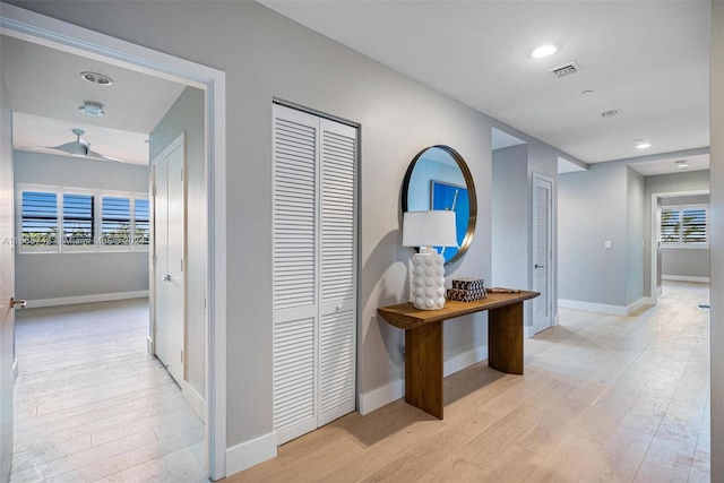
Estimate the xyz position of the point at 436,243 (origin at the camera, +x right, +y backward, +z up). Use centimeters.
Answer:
(51, -237, -2)

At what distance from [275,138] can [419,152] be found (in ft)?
4.11

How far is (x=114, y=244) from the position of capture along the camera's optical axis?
659 centimetres

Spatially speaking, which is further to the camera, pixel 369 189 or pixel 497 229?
pixel 497 229

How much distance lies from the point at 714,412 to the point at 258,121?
8.36ft

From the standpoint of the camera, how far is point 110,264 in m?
6.48

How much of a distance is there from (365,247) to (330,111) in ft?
3.05

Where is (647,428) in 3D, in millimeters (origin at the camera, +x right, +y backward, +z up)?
(1827, -2217, -1194)

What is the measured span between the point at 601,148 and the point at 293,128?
4.73 m

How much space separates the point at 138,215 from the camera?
22.5ft

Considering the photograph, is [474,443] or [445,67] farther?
[445,67]

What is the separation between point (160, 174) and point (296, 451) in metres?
2.79

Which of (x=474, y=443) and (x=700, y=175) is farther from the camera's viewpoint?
(x=700, y=175)

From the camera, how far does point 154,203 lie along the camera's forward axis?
11.6 feet

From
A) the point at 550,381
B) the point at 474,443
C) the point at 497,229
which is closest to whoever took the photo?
the point at 474,443

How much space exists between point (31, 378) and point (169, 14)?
129 inches

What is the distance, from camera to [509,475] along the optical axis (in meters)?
1.77

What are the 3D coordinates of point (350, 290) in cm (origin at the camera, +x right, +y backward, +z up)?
(-8, -241, -34)

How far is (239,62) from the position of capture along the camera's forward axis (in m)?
1.82

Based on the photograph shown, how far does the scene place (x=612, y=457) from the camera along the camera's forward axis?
6.30ft

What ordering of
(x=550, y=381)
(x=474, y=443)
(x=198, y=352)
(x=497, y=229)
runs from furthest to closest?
1. (x=497, y=229)
2. (x=550, y=381)
3. (x=198, y=352)
4. (x=474, y=443)

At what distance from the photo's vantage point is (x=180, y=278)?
2.77 m

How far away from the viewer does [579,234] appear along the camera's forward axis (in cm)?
597
